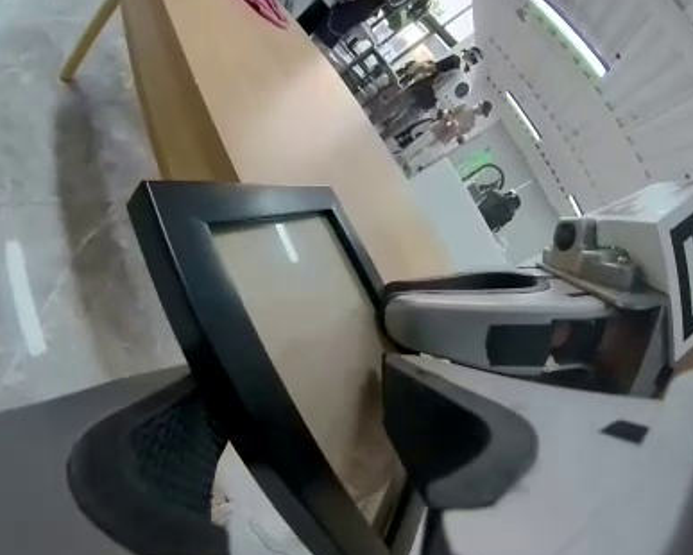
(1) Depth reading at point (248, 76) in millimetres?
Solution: 155mm
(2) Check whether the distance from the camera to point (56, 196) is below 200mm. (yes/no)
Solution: no
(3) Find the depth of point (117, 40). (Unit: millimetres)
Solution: 459mm
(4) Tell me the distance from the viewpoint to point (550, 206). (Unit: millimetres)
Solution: 5450mm
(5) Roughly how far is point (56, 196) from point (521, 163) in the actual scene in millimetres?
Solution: 7269mm
